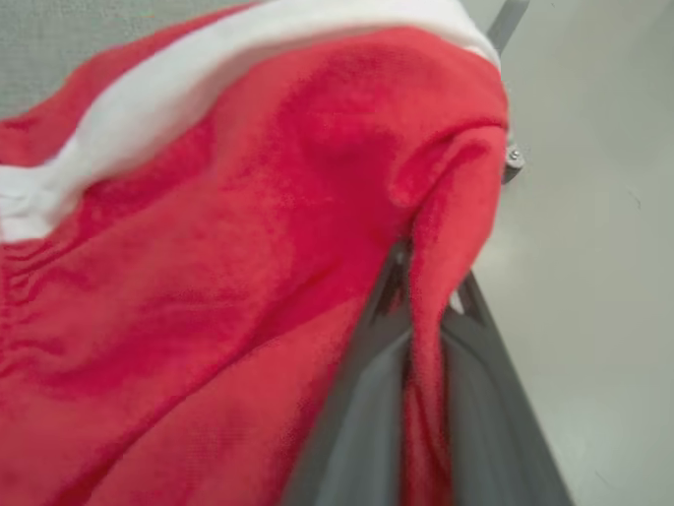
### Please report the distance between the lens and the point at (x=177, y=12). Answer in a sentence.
The depth is 24.4 cm.

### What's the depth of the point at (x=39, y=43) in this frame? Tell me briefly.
Somewhere near 20.6 cm.

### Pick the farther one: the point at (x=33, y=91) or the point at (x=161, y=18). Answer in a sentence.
The point at (x=161, y=18) is more distant.

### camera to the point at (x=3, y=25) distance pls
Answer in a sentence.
It's 20.6 cm away.

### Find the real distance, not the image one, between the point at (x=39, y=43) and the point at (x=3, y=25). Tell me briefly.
Straight line: 1.7 cm.

